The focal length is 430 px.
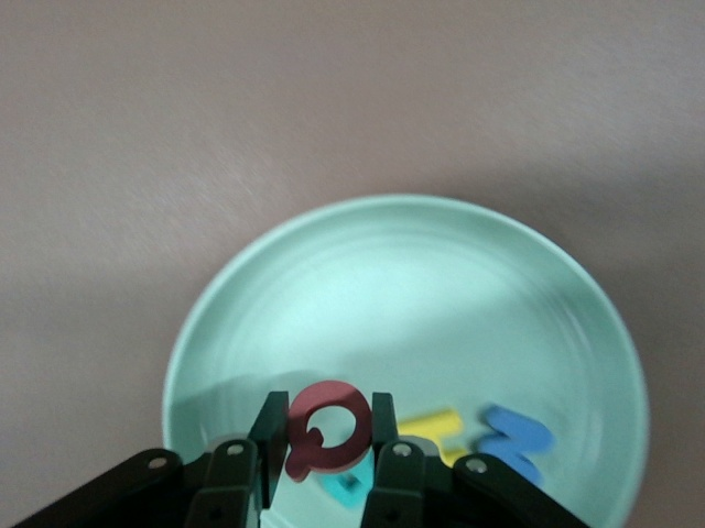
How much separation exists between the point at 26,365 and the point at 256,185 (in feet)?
0.475

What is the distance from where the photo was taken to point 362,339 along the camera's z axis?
0.636 feet

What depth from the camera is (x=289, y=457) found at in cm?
14.5

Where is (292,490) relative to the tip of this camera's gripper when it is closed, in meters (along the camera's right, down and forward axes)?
(-0.020, 0.045, 0.041)

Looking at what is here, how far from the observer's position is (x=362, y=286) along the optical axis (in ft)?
0.624

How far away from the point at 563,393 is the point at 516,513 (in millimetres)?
115

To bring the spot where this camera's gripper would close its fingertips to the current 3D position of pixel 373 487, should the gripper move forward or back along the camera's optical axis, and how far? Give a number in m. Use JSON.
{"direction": "back", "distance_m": 0.070}

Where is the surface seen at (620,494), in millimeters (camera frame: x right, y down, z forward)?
(112, 96, 179)

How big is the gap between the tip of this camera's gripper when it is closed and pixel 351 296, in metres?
0.057

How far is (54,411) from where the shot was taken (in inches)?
8.27

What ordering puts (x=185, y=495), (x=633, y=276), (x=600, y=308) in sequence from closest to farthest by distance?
(x=185, y=495)
(x=600, y=308)
(x=633, y=276)

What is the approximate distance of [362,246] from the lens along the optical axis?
18.5 cm

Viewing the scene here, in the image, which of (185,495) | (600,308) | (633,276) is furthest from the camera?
(633,276)

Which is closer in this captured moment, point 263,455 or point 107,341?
point 263,455

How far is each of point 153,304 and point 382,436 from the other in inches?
5.13

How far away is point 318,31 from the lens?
18.0 cm

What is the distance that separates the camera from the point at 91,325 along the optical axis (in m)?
0.203

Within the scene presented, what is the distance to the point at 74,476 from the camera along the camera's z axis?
0.215 m

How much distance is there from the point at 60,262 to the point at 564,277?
0.736 ft

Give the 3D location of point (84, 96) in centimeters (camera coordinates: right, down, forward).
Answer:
(-12.0, -7.6, 18.7)

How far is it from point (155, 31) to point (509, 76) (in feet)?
0.501

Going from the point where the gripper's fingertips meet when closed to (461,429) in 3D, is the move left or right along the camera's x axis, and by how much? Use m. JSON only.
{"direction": "right", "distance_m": 0.059}

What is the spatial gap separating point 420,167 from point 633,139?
93 mm

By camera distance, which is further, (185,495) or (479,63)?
(479,63)

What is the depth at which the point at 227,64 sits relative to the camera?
183 millimetres

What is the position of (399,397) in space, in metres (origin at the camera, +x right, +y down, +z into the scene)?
(0.020, 0.060, 0.197)

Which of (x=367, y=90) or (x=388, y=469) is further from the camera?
(x=367, y=90)
